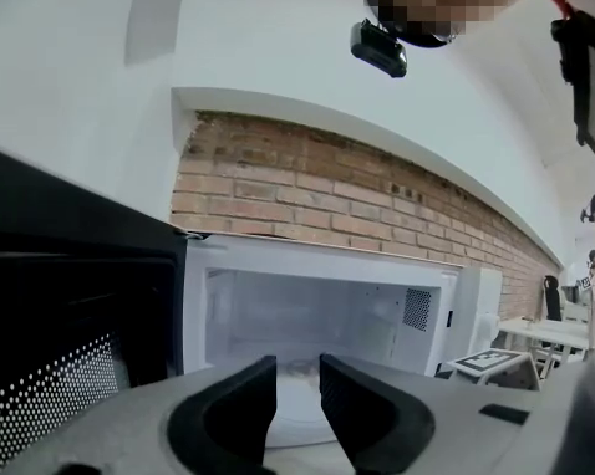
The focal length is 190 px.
So how far is the plate @ x=299, y=405 from point x=360, y=128? Measure in meters. Leave out the unit.
0.682
What distance separates point x=417, y=233 from point x=418, y=162? Measure in meters. Leave out the unit.
0.272
distance from camera to the plate @ x=299, y=405? Measure in meters. Leave out the unit.
0.186
Estimate the distance from the camera to point x=169, y=214. Measure in meters. Leave out the unit.
0.475
What's the z-distance of point x=418, y=162 from the camera? Measure in meters. Leave out the unit.
0.631
